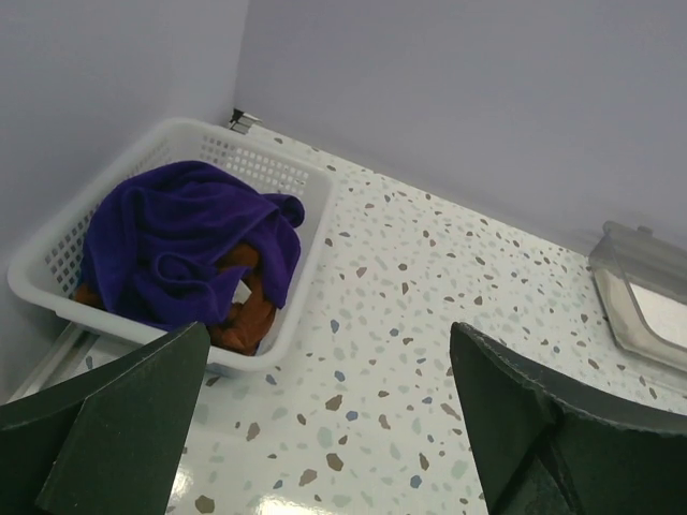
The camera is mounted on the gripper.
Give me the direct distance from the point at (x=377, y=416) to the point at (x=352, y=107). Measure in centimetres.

57.9 centimetres

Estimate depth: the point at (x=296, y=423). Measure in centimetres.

46.7 centimetres

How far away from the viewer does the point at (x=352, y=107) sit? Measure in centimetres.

81.6 centimetres

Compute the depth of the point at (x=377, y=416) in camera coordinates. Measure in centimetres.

50.5 centimetres

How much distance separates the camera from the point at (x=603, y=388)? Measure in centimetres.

66.3 centimetres

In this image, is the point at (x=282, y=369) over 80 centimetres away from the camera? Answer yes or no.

no

